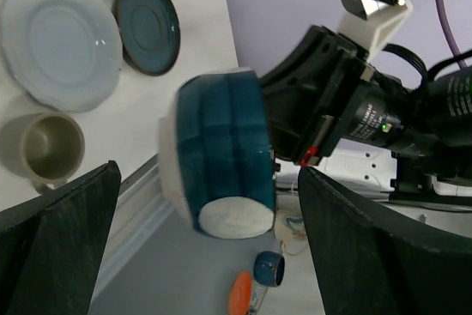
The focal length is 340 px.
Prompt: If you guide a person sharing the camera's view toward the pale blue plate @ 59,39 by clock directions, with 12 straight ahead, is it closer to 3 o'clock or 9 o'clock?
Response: 9 o'clock

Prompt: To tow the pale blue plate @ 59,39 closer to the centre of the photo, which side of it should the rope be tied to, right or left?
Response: right

